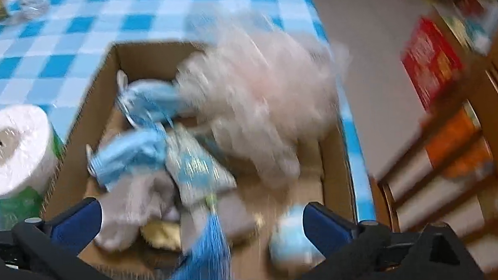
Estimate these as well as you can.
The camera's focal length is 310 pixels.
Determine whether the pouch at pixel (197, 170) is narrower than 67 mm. yes
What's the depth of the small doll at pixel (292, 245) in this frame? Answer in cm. 22.3 cm
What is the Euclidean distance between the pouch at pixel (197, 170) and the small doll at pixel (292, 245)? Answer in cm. 9.9 cm
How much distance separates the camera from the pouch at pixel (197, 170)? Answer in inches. 10.2 in
